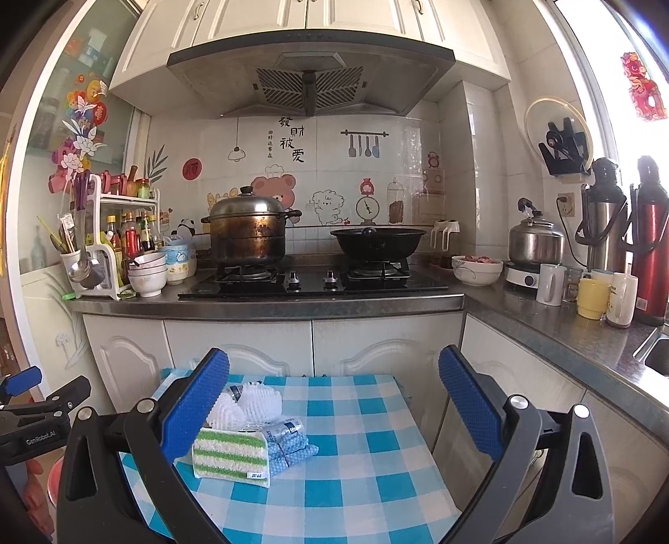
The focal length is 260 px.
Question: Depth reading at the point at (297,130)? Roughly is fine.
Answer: 39 inches

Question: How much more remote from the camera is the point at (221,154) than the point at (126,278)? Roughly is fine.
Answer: 14 inches

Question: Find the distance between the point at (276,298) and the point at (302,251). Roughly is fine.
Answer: 21 inches

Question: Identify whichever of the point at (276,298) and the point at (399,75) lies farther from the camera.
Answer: the point at (399,75)

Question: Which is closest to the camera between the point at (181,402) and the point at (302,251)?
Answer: the point at (181,402)

